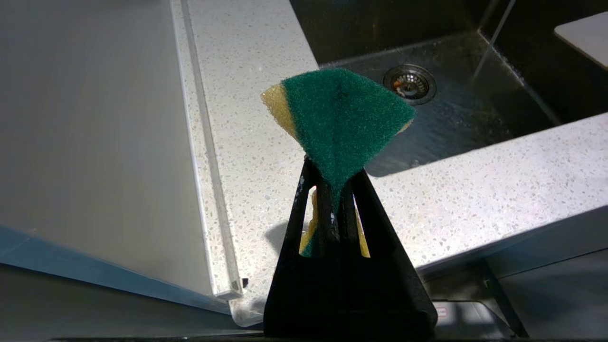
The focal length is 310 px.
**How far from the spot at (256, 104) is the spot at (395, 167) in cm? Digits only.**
31.7

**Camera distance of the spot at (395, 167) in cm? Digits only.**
59.0

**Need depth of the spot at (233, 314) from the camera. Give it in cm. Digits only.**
28.1

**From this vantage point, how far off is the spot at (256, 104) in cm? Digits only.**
39.0

